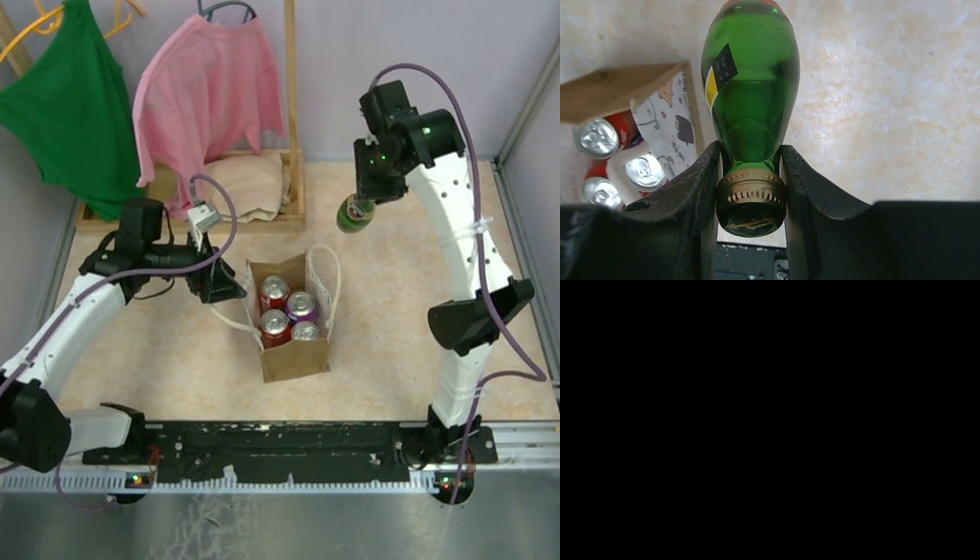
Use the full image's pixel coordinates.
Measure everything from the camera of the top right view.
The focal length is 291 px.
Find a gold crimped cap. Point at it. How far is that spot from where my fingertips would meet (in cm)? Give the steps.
Where the fingertips would meet: at (754, 144), depth ≈ 14.9 cm
Gold crimped cap: at (748, 189), depth ≈ 10.9 cm
Forward = object depth - fingertip depth = 10.9 - 14.9 = -4.0 cm
Right of the fingertips ≈ -0.1 cm
Down from the fingertips ≈ 1.2 cm
Total distance = √(forward² + right² + down²) = √((-4.0)² + (-0.1)² + 1.2²) = 4.2 cm
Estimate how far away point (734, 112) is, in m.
0.145
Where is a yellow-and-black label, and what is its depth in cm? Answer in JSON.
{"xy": [716, 76], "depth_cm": 16.4}
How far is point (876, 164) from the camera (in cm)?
45.0
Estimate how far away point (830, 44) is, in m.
0.393
